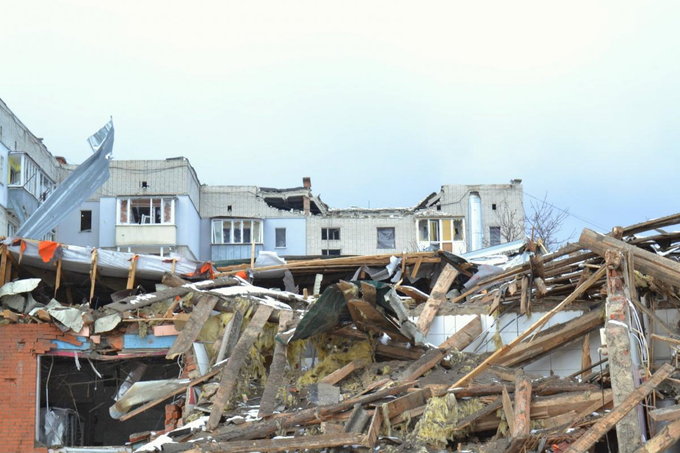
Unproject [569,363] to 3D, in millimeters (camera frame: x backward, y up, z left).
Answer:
(-12070, -2080, -3492)

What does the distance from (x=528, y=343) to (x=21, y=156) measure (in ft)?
89.4

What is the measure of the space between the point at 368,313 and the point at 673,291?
442 cm

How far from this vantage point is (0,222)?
31.2 m

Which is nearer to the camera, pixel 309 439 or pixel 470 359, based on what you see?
pixel 309 439

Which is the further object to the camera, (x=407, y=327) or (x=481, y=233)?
(x=481, y=233)

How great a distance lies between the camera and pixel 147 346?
13125mm

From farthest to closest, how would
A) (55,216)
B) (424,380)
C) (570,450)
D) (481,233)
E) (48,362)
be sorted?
(481,233) > (55,216) > (48,362) > (424,380) > (570,450)

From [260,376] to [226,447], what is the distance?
7.77 ft

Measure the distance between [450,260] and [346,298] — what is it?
16.1 ft

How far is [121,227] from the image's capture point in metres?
40.9

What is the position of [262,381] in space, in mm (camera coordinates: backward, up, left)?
(-12164, -2383, 1185)

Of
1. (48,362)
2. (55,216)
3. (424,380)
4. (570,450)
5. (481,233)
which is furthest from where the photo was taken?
(481,233)

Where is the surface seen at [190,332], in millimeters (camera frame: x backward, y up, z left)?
(-12555, -1680, 2369)

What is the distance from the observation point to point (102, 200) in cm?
4172

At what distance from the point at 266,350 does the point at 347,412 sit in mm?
2502

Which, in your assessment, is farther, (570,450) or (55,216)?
(55,216)

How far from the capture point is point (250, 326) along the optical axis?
1239 centimetres

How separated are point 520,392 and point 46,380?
8.43m

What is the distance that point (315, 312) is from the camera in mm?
11117

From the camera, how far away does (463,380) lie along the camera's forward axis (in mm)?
10125

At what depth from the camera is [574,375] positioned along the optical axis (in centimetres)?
1136

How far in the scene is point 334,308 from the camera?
442 inches
